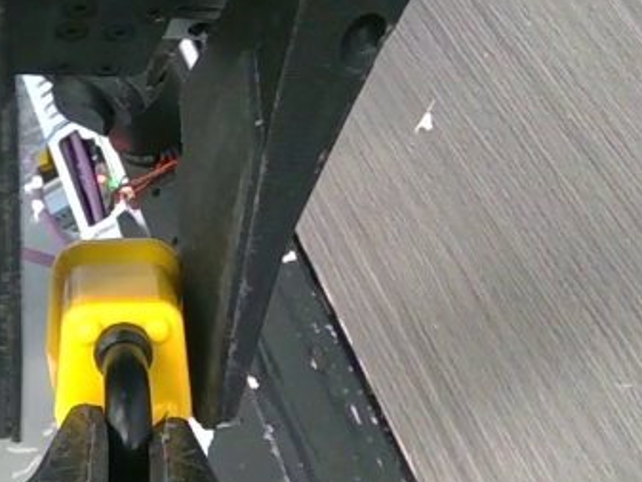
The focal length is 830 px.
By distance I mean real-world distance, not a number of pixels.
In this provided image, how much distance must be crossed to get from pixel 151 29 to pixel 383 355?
347 mm

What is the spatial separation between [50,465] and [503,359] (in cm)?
39.3

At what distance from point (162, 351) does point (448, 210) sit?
378 mm

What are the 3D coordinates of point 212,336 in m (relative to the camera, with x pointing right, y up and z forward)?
(-0.020, -0.018, 0.153)

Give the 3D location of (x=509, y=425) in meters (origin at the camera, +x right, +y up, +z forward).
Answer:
(0.098, -0.099, 0.458)

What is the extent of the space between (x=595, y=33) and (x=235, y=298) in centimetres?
43.8

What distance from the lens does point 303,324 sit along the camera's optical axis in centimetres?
50.2

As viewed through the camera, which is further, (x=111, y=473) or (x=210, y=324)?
(x=210, y=324)

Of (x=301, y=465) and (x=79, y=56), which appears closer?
(x=79, y=56)

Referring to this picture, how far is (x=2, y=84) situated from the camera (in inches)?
4.47

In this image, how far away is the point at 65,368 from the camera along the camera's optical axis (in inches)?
5.61

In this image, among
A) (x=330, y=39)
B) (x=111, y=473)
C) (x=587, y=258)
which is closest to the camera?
(x=111, y=473)

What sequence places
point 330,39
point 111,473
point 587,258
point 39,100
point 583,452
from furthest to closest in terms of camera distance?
1. point 39,100
2. point 587,258
3. point 583,452
4. point 330,39
5. point 111,473

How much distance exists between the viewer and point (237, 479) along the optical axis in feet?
1.546

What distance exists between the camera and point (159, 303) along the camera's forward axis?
146 millimetres

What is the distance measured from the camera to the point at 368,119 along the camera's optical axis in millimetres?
543

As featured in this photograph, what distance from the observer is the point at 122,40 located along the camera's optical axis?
16.4 centimetres

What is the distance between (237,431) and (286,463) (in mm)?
36

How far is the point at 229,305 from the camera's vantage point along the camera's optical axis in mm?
148

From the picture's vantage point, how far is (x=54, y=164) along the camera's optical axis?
0.585 m

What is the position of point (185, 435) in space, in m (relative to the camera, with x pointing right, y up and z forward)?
(-0.020, -0.029, 0.120)

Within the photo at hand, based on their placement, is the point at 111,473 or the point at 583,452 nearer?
the point at 111,473
